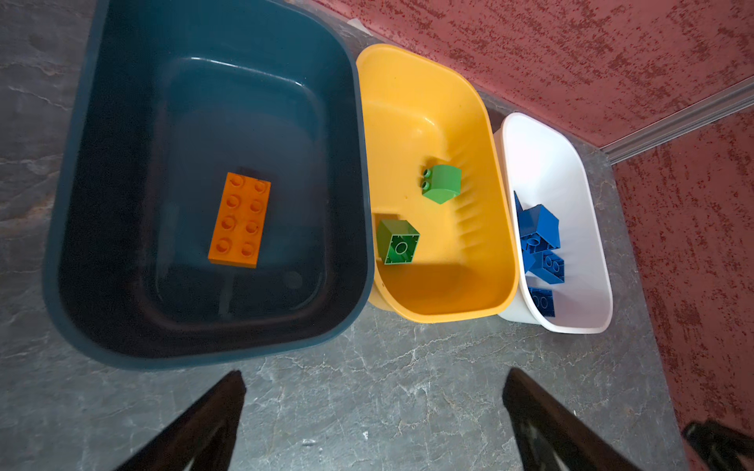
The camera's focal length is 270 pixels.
Would a small leftward shift of the gripper, as seen by the wrist camera, take it toward or away from the blue brick @ (540, 295)? away from
Which way would a fan aimed from the blue brick @ (540, 295) at the green block @ (396, 232) push the air, right or left as seen by the camera? left
Which side of centre, right or left, is the only one the orange plate @ (236, 236) is present in? left
